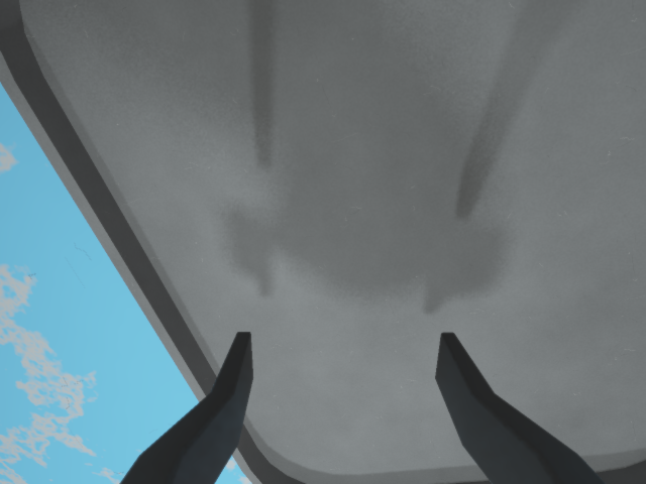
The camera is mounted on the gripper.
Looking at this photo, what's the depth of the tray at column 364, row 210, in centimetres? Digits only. 15.3
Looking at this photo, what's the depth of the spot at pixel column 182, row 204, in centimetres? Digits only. 16.2
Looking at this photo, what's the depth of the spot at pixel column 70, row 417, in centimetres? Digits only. 24.1
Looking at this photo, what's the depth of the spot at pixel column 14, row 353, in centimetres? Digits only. 22.1
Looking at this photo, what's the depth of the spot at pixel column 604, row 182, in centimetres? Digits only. 13.8
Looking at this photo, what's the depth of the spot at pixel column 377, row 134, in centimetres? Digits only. 14.0
